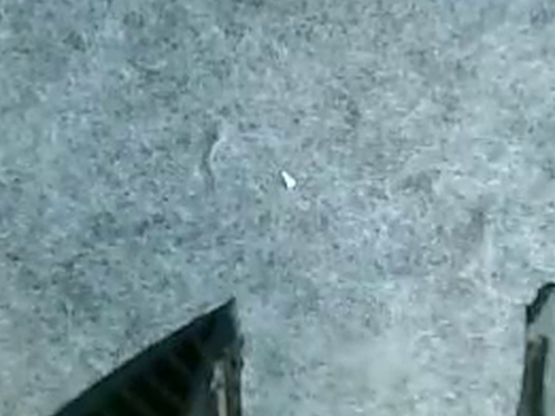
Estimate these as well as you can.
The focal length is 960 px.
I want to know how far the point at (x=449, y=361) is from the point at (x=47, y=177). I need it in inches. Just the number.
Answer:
3.2
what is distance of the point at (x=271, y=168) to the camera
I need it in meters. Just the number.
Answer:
0.166
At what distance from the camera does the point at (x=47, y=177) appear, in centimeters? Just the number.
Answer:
16.8
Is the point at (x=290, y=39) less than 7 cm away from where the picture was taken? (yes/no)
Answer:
No.
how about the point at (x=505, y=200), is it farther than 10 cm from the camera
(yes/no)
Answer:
Yes.
